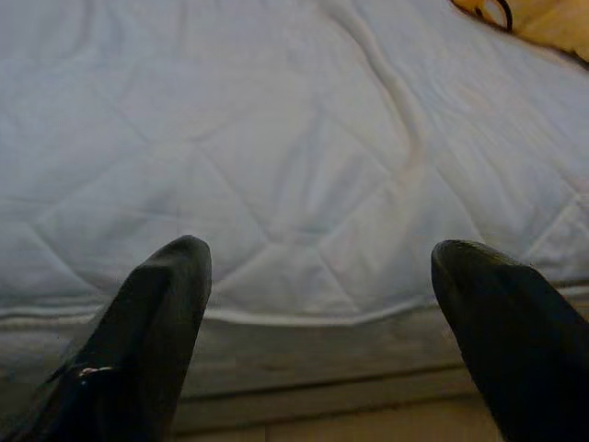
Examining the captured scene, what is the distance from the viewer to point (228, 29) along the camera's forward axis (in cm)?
37.4

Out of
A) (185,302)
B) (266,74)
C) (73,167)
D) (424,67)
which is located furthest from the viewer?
(424,67)

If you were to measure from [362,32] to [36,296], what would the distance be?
0.405 m

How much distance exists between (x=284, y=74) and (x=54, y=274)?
0.250m

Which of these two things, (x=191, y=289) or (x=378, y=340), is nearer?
(x=191, y=289)

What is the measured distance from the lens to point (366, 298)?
0.968 ft

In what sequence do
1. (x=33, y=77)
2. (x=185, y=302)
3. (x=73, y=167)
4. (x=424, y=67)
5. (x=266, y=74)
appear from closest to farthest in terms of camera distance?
(x=185, y=302) → (x=73, y=167) → (x=33, y=77) → (x=266, y=74) → (x=424, y=67)

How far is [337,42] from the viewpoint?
39.8cm

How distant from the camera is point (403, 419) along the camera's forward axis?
0.827 metres

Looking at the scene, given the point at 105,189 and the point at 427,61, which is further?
the point at 427,61

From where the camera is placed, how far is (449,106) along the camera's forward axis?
365 mm

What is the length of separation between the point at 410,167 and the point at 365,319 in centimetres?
13.2

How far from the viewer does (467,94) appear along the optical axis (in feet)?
1.263

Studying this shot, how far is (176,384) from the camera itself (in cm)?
7.6

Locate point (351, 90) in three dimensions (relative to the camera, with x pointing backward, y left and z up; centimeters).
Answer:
(-34.9, -5.2, 12.1)

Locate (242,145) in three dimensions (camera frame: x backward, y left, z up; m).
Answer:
(-0.285, 0.041, 0.056)

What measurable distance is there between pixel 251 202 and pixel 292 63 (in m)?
0.168

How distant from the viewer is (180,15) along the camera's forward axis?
373 mm

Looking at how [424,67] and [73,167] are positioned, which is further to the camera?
[424,67]

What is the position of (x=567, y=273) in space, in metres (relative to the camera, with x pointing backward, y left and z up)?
(-0.348, -0.255, -0.051)

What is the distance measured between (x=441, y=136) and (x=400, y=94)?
0.061 meters

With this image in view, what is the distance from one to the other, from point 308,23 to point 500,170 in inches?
10.13

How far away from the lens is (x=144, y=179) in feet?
0.842
